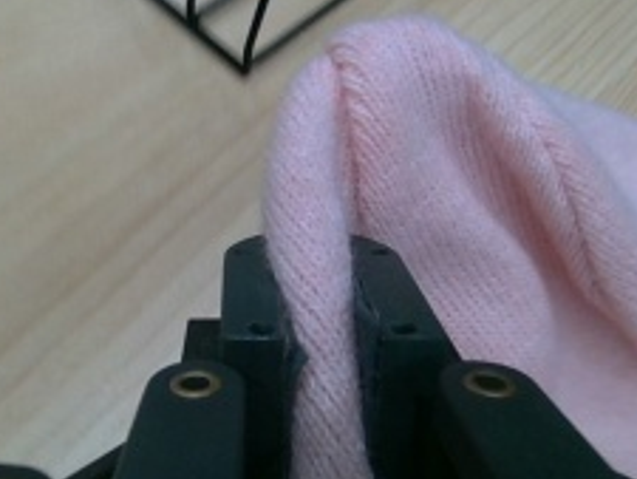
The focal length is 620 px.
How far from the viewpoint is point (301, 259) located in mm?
94

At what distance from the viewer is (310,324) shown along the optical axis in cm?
8.9

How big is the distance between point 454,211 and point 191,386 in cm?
8.1

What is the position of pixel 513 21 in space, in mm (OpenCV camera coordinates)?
(72, -82, 243)

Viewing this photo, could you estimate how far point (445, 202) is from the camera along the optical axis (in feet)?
0.44

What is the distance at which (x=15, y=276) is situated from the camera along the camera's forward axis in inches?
7.36

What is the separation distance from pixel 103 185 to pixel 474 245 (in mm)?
126

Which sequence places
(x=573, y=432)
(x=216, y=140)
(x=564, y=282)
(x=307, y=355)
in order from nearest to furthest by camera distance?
(x=573, y=432), (x=307, y=355), (x=564, y=282), (x=216, y=140)

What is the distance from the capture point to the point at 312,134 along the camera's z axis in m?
0.11

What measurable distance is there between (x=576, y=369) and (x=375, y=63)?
10.2cm

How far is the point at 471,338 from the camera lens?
14.1 centimetres

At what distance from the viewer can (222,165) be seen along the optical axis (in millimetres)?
209

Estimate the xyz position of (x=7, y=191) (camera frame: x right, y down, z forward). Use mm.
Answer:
(-107, -17, 200)

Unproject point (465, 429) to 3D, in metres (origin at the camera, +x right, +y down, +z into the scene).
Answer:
(0.015, 0.020, 0.066)

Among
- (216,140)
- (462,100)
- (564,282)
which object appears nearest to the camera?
(462,100)

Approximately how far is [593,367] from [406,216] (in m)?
0.08

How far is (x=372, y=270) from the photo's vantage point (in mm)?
96

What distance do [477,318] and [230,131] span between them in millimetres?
114

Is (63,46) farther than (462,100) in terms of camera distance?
Yes

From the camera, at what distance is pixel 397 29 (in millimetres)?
131

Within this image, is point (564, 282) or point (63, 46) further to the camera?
point (63, 46)

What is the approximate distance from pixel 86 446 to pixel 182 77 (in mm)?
133
